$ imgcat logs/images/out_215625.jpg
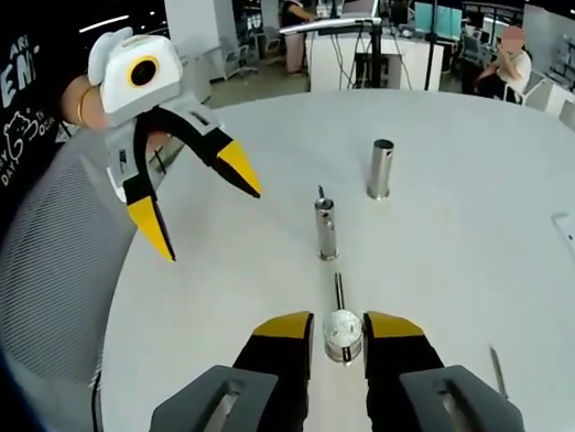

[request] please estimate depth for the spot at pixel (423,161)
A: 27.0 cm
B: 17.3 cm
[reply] A
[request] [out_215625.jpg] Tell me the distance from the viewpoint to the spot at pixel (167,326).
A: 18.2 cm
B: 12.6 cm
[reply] A
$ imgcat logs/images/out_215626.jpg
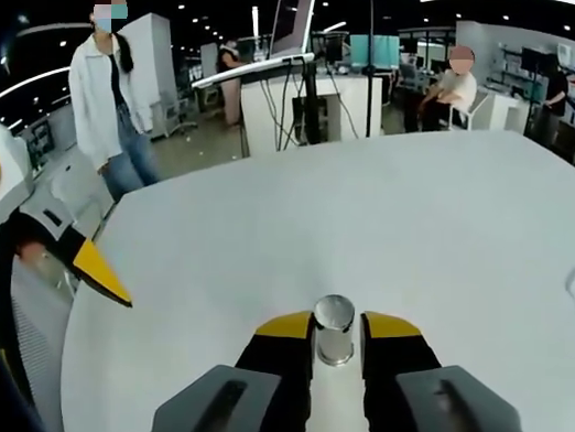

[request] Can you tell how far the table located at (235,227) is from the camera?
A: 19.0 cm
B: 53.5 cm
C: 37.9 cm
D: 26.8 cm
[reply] D
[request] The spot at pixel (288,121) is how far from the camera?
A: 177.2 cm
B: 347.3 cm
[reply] A
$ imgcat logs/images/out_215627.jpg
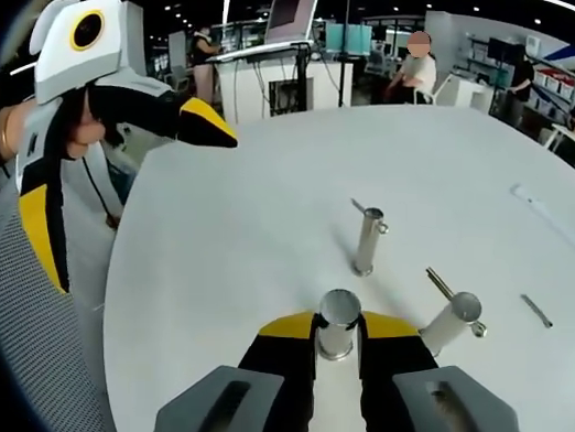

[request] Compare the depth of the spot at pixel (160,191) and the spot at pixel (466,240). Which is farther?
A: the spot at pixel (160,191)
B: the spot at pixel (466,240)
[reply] A
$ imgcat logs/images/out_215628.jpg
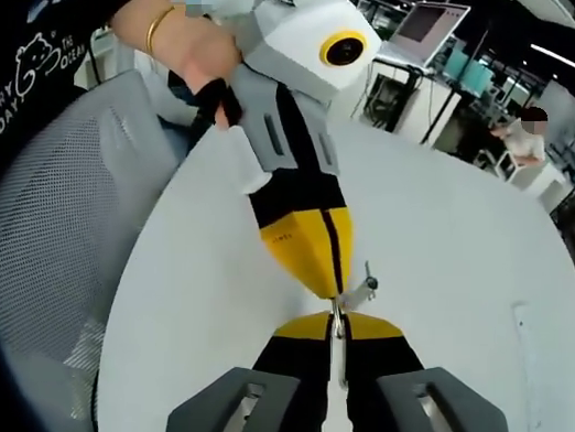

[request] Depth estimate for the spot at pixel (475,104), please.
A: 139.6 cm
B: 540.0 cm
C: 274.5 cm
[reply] C
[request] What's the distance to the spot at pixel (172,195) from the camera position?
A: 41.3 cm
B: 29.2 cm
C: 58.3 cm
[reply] B
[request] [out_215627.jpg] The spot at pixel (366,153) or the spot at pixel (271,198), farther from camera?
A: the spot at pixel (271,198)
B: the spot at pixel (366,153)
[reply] B
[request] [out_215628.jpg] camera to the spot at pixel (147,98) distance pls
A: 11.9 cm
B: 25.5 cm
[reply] B
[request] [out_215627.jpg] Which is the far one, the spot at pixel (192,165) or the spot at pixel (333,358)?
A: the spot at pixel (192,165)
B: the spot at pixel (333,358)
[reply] A
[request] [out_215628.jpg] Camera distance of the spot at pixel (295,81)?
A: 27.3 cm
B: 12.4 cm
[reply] B
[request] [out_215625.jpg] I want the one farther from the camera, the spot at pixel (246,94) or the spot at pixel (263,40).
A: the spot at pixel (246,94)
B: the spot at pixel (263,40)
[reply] B
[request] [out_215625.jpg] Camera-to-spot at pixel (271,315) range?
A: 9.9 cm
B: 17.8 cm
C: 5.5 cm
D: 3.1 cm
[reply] B
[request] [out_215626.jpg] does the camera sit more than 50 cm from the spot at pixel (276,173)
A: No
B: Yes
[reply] A
